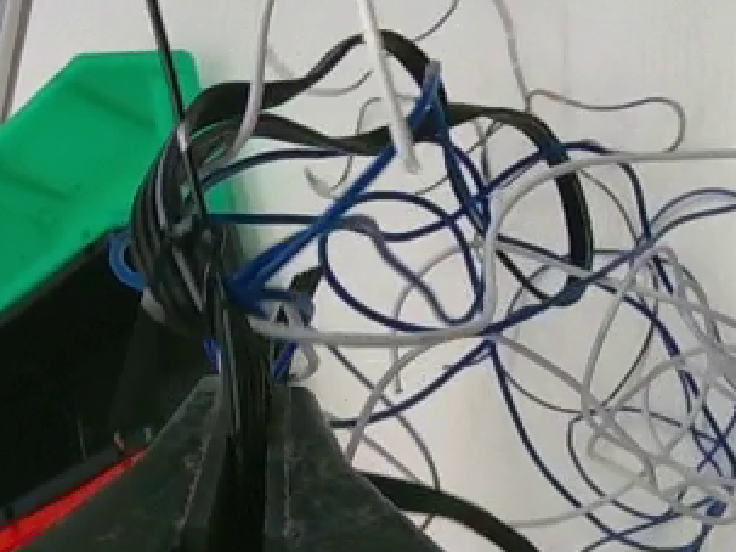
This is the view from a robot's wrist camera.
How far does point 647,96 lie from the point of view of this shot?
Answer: 42.0 cm
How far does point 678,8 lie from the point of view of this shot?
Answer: 42.2 cm
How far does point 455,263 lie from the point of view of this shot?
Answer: 45.6 cm
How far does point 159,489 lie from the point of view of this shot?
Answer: 9.6 cm
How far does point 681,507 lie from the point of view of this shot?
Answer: 36.4 cm
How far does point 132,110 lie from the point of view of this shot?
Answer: 57.6 cm
